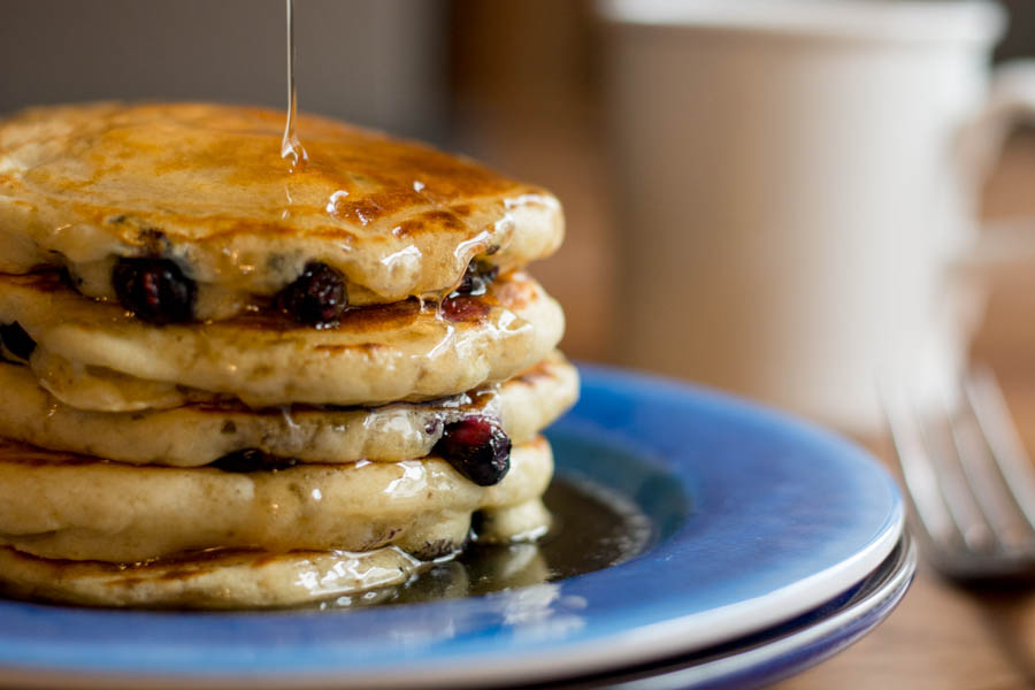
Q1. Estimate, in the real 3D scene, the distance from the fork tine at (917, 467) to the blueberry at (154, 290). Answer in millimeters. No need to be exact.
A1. approximately 193 millimeters

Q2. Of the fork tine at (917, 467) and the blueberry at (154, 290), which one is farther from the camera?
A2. the fork tine

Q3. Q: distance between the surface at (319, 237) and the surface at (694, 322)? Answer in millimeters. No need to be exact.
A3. approximately 212 millimeters

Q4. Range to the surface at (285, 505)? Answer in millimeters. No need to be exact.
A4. approximately 264 millimeters

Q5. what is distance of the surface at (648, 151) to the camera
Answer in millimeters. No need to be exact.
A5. approximately 454 millimeters

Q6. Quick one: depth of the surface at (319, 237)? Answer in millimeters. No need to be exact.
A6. approximately 257 millimeters

